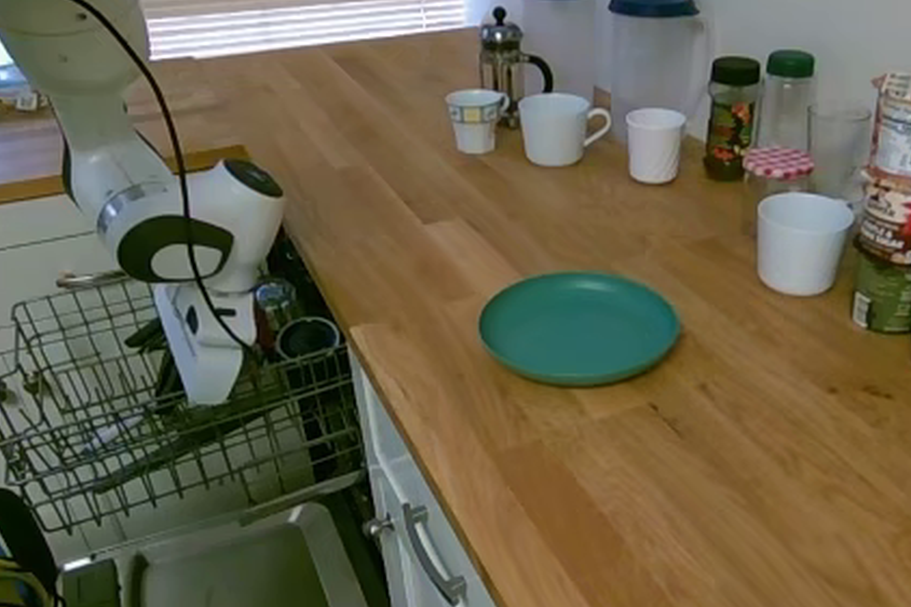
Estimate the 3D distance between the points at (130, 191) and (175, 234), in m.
0.07
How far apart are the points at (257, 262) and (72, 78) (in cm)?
30.3
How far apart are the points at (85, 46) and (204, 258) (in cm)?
25.9
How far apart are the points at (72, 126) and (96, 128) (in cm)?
2.1
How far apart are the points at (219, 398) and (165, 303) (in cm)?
16.4
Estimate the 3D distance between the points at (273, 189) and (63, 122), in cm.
19.7
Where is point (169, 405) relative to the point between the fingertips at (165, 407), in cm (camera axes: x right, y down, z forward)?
1.2, -0.4, -1.4
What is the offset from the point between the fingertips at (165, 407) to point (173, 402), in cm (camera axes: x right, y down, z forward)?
1.7, -0.6, -1.3
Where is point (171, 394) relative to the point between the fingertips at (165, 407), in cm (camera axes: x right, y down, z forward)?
2.2, -1.8, -2.8
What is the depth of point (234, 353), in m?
0.94
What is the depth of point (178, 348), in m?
0.98
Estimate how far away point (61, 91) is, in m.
0.67
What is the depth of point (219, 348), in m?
0.93
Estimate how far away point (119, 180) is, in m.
0.83
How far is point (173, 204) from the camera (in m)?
0.83
